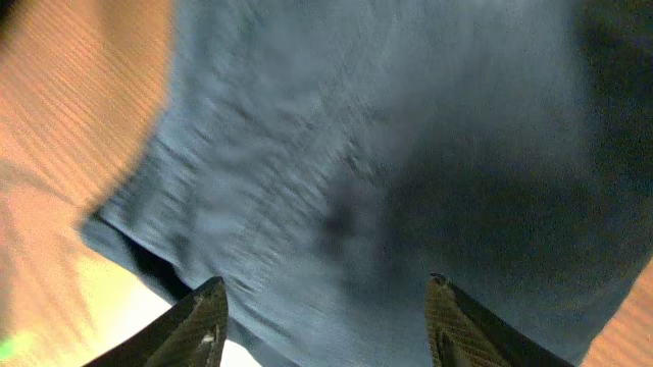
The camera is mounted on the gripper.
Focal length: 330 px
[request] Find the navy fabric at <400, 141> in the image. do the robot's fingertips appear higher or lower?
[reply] lower
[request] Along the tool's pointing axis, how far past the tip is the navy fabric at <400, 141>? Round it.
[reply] 4 inches
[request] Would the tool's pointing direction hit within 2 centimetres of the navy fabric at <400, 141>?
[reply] no
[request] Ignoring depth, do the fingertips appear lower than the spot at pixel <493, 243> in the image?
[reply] yes
